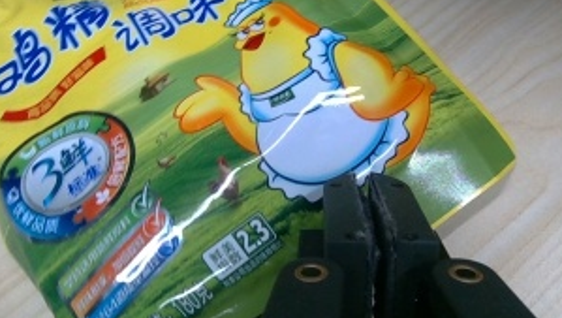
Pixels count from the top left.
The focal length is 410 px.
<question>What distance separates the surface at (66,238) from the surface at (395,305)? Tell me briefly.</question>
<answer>The estimated distance from the surface at (395,305) to the surface at (66,238) is 10 centimetres.</answer>
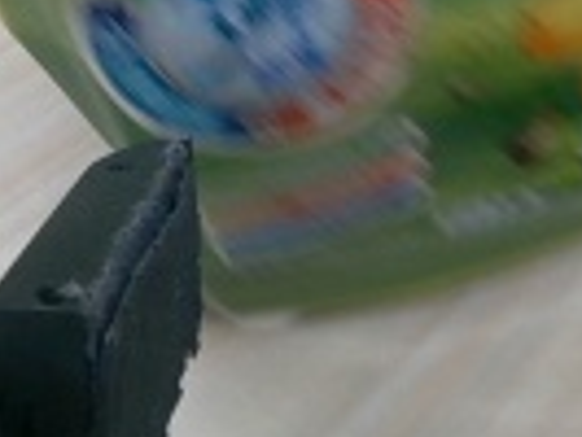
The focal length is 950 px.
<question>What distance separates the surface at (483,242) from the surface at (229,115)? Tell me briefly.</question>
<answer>The estimated distance from the surface at (229,115) to the surface at (483,242) is 7 centimetres.</answer>
